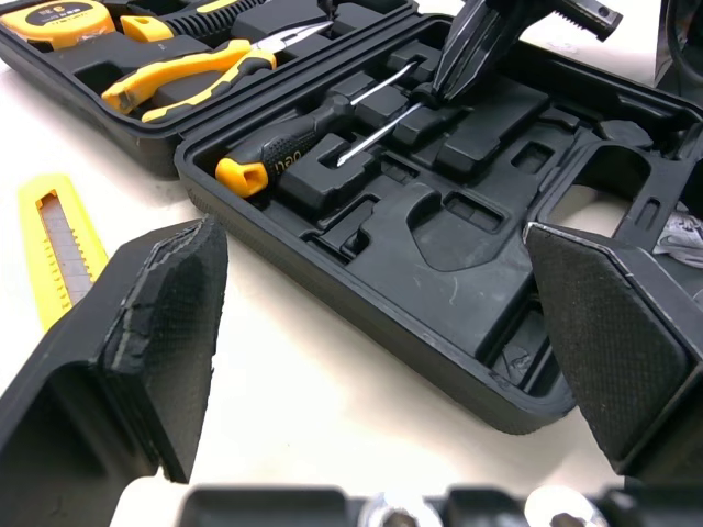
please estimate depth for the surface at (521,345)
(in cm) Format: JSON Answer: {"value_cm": 15.8}
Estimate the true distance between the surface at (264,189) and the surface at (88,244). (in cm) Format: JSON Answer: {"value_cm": 8.2}
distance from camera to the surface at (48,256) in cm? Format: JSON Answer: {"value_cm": 18.7}
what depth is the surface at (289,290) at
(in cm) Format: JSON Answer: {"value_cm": 19.4}
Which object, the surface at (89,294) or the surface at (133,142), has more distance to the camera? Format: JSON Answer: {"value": "surface at (133,142)"}
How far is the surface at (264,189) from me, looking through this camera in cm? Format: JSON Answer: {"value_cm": 19.9}
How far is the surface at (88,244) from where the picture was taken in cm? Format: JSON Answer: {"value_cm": 19.1}
